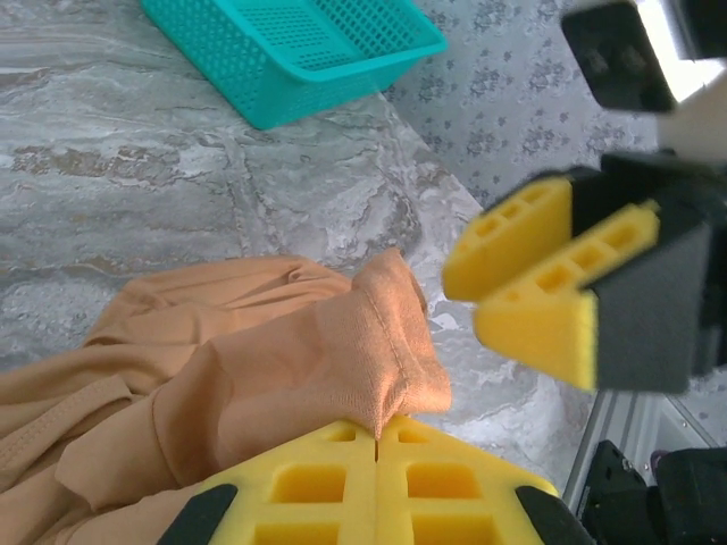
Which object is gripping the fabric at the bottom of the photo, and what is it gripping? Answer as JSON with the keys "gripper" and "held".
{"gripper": "yellow gripper jaws", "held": "tan cloth"}

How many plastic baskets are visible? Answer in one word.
One

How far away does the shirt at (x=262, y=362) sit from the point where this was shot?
12.0 centimeters.

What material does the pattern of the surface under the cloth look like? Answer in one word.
Marble

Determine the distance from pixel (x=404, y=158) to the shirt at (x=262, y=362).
52.0 centimeters.

